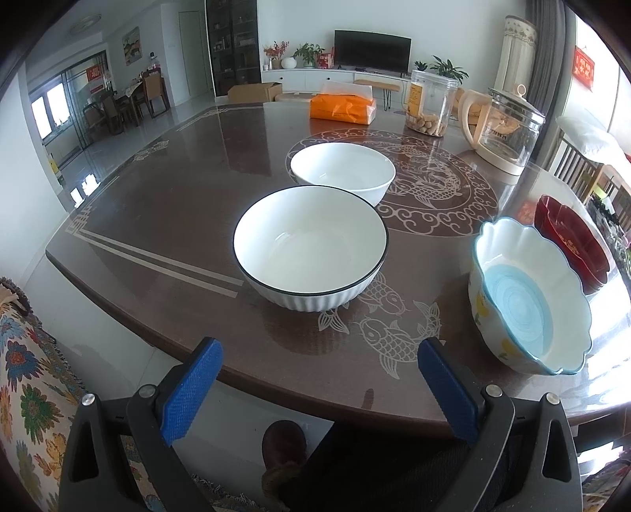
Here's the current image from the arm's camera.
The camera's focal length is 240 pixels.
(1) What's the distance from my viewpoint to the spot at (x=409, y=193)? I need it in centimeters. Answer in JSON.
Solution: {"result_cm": 30.4}
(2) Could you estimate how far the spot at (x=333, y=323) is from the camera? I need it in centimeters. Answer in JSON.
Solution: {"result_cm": 19.3}
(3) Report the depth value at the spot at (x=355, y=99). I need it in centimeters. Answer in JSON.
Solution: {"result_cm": 44.2}
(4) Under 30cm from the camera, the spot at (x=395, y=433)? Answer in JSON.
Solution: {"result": true}
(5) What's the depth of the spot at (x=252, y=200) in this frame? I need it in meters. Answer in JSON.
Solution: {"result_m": 0.291}
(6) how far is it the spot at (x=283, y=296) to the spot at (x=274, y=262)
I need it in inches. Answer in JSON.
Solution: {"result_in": 2.3}
